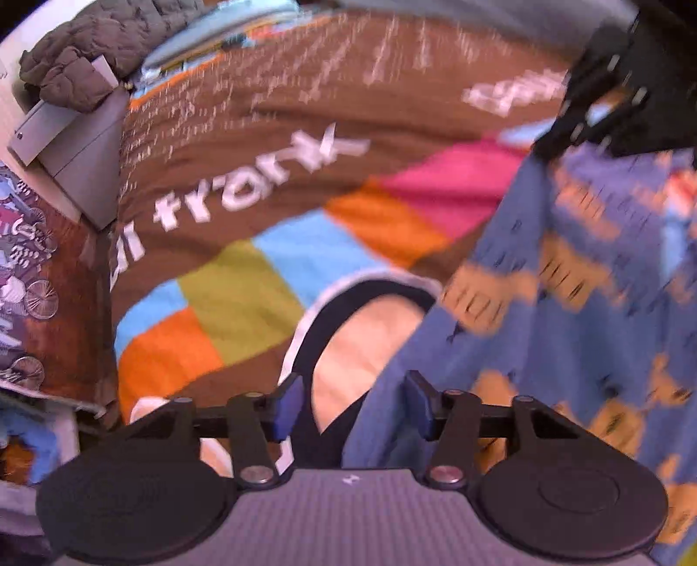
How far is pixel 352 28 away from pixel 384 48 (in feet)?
0.754

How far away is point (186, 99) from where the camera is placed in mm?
462

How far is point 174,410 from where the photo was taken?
0.082 metres

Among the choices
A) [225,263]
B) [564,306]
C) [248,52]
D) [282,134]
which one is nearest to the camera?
[564,306]

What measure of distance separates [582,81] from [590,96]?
15 mm

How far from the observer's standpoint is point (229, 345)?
0.190 meters

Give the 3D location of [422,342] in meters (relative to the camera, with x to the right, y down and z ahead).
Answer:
(0.036, 0.022, 0.174)

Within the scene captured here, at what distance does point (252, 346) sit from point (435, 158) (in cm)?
21.9

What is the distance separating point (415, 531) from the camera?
1.70 inches

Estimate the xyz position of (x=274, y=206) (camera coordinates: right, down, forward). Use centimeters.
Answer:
(-6.7, -7.8, 25.5)

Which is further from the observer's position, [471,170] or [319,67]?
[319,67]

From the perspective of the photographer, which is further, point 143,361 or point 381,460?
point 143,361

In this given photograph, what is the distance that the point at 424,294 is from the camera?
0.646ft

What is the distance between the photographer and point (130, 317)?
20.9cm

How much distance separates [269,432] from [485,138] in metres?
0.315

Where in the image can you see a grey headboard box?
(73,153)

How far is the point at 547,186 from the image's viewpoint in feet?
0.685

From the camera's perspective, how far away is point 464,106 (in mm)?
314
